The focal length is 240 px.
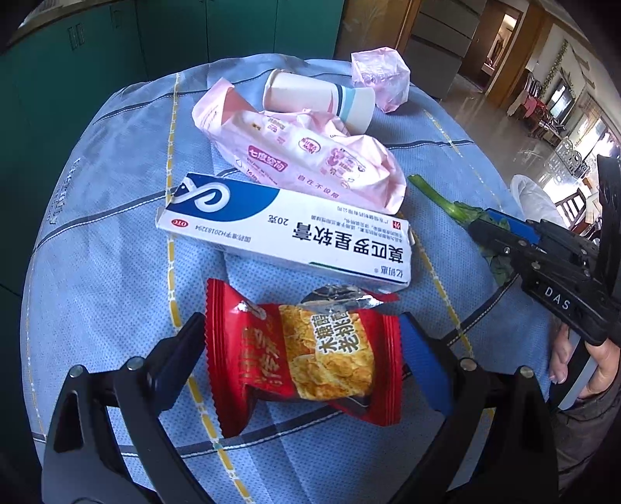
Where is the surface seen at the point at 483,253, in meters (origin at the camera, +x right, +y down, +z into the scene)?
(0.152, 0.003, 0.157)

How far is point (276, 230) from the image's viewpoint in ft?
0.369

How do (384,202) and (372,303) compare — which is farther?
(384,202)

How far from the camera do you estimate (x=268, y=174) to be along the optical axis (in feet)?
0.415

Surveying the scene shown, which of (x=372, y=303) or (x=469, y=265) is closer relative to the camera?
(x=372, y=303)

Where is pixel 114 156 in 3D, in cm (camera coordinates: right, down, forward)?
(-18.2, -9.0, 16.6)

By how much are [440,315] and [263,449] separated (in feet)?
0.429

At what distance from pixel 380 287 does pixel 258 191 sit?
83 mm

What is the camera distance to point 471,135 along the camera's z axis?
4.513 feet

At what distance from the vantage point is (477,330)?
128mm

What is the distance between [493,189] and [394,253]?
0.219 metres

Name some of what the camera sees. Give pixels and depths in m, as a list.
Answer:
- pink wrapper (307, 155): 0.122 m
- red snack wrapper (307, 353): 0.093 m

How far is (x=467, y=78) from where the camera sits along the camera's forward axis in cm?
273.5

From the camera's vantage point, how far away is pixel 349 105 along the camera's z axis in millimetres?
161

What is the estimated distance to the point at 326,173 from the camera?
0.406ft

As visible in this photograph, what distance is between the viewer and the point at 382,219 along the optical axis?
0.419 ft

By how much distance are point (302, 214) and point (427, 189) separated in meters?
0.127

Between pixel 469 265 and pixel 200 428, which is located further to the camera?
pixel 469 265
